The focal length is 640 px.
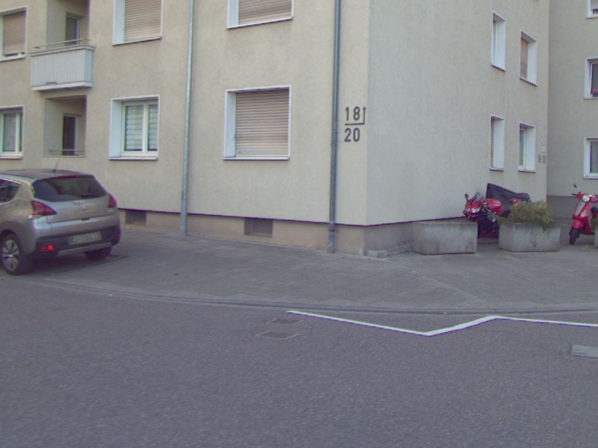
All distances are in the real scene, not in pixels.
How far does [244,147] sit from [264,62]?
74.3 inches

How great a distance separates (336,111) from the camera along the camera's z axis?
12.2 meters

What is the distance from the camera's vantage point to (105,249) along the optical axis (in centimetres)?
1227

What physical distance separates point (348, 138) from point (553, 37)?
17.5 meters

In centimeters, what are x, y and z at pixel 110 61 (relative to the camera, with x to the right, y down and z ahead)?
(-471, -393, 1616)

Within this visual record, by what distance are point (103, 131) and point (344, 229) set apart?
7.42 metres

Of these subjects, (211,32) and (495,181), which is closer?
(211,32)

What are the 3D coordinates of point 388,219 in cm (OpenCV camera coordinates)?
(184, -9, 1316)

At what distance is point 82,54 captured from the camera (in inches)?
650

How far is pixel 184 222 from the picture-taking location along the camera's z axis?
1493 cm

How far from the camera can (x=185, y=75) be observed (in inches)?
563

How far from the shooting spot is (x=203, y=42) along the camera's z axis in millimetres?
14190

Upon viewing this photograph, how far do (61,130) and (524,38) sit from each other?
15880 millimetres

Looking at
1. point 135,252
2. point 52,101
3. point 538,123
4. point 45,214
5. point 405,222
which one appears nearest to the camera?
point 45,214

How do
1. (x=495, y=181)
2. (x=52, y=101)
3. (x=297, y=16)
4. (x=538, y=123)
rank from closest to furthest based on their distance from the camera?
(x=297, y=16) → (x=495, y=181) → (x=52, y=101) → (x=538, y=123)

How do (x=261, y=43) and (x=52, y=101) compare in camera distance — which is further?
(x=52, y=101)

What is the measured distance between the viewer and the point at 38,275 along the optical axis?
10.2 metres

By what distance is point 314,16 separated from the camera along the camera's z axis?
40.9ft

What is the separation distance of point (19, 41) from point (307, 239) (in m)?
11.1

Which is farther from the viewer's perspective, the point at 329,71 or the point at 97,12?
the point at 97,12

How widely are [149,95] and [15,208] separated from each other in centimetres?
603

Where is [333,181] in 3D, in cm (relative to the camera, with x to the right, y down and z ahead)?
(67, -79, 1233)

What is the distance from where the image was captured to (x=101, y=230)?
11.3 metres
